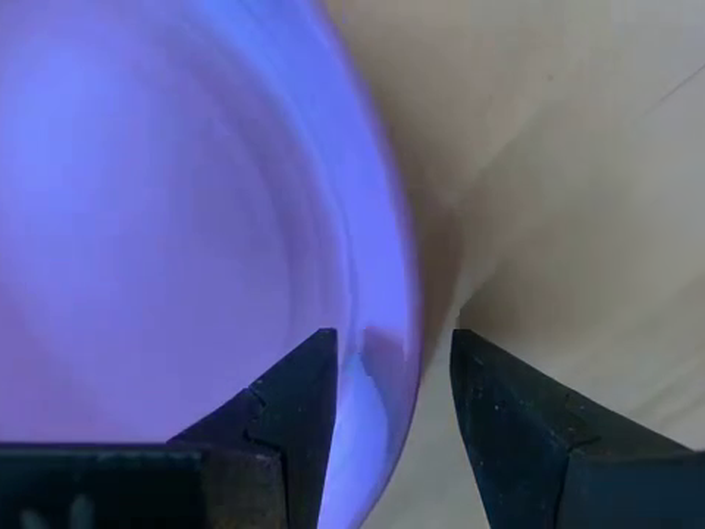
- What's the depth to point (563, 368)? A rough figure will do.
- Approx. 109mm
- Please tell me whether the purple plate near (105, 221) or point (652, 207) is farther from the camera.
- The purple plate near (105, 221)
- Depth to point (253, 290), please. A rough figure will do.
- Approx. 120mm
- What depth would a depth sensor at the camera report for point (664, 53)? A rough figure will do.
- Approx. 85mm
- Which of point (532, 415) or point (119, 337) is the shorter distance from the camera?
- Point (532, 415)
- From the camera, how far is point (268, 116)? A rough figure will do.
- Approx. 104mm
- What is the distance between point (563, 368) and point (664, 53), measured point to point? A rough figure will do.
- Approx. 67mm
